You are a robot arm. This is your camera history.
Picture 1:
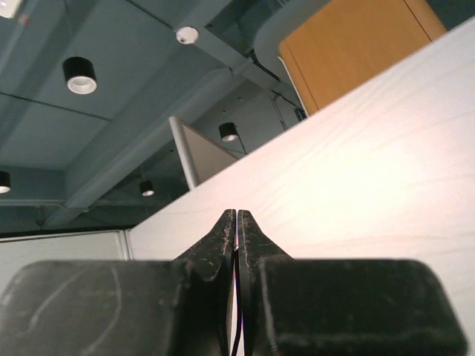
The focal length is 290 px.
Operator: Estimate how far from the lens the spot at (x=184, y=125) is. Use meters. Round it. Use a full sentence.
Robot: In camera coordinates, the spot at (x=184, y=125) has a depth of 1.0 m.
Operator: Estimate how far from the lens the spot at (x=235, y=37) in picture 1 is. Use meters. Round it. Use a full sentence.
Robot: From the lens, the spot at (x=235, y=37) in picture 1 is about 2.4 m away.
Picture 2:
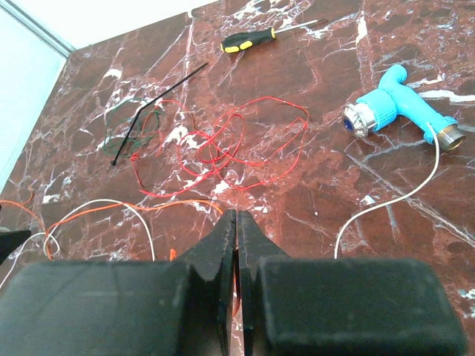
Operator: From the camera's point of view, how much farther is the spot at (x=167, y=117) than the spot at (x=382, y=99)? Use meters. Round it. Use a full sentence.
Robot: How much farther the spot at (x=167, y=117) is than the spot at (x=382, y=99) from the camera: 0.2 m.
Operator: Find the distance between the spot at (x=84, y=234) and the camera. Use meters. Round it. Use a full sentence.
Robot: The estimated depth of the spot at (x=84, y=234) from the camera is 0.5 m.
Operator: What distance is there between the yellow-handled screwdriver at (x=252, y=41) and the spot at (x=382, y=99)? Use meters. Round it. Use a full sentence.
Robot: Going straight from the yellow-handled screwdriver at (x=252, y=41) to the spot at (x=382, y=99) covers 0.2 m.
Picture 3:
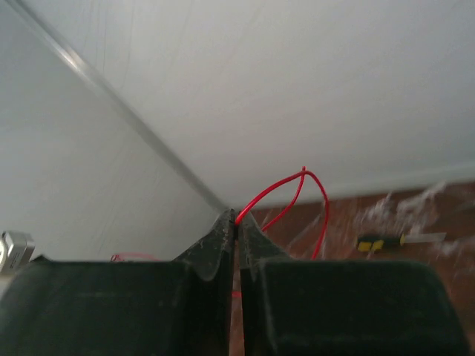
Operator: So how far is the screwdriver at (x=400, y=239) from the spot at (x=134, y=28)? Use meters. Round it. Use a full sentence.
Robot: The distance separating the screwdriver at (x=400, y=239) and the spot at (x=134, y=28) is roughly 0.7 m.
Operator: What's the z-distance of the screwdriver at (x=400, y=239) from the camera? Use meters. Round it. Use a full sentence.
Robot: The scene depth at the screwdriver at (x=400, y=239) is 0.5 m.
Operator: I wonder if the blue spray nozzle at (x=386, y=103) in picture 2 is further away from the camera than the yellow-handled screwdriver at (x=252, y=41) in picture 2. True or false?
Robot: False.
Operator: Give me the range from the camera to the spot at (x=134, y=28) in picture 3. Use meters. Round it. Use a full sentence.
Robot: The distance from the camera to the spot at (x=134, y=28) in picture 3 comes out to 0.6 m.
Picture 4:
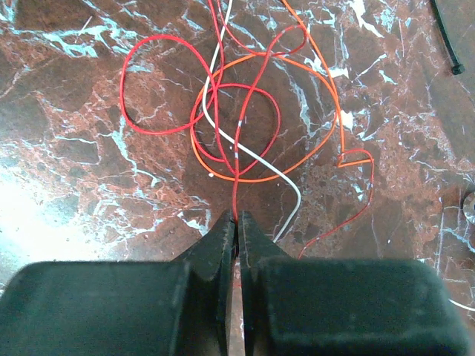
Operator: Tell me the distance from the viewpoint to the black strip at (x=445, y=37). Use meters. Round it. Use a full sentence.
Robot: Looking through the camera, the black strip at (x=445, y=37) is about 0.3 m away.
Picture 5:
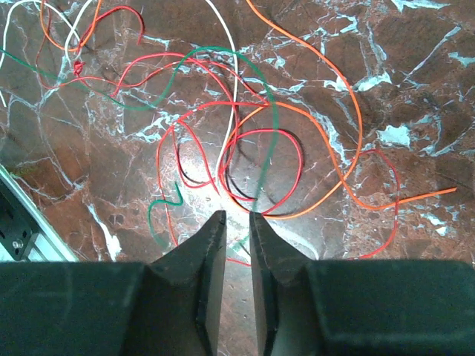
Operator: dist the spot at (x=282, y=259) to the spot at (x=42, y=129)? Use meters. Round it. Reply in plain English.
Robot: Straight-line distance, the spot at (x=282, y=259) to the spot at (x=42, y=129): 0.4 m.
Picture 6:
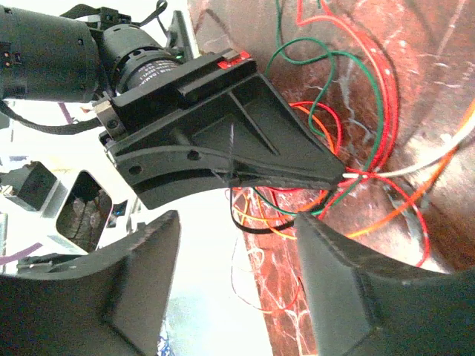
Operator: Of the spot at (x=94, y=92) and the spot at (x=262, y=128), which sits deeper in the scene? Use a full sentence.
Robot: Of the spot at (x=94, y=92) and the spot at (x=262, y=128), the more distant from the viewpoint is the spot at (x=94, y=92).
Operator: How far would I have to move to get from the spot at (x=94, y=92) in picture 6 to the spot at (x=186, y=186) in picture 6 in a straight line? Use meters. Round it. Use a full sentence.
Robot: The direct distance between the spot at (x=94, y=92) in picture 6 and the spot at (x=186, y=186) in picture 6 works out to 0.1 m.
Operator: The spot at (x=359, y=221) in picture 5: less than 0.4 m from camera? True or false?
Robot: True.
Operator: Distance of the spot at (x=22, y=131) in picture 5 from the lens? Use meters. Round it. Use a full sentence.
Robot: The image puts the spot at (x=22, y=131) in picture 5 at a depth of 0.3 m.
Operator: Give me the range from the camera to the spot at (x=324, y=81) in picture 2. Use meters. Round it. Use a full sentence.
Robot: The spot at (x=324, y=81) in picture 2 appears at a camera distance of 0.4 m.
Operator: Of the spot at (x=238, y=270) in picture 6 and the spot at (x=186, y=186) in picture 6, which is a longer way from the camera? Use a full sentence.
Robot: Of the spot at (x=238, y=270) in picture 6 and the spot at (x=186, y=186) in picture 6, the one with the larger depth is the spot at (x=238, y=270) in picture 6.
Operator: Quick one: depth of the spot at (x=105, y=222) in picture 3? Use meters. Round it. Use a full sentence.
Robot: In camera coordinates, the spot at (x=105, y=222) in picture 3 has a depth of 0.8 m.
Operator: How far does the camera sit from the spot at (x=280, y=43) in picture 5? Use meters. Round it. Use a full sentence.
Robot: As far as I can tell, the spot at (x=280, y=43) in picture 5 is 0.2 m from the camera.
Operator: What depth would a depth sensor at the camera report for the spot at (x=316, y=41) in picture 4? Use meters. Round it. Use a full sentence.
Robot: Relative to the camera, the spot at (x=316, y=41) in picture 4 sits at a depth of 0.2 m.
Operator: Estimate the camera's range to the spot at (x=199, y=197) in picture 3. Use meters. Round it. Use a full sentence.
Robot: The distance between the lens and the spot at (x=199, y=197) in picture 3 is 1.0 m.
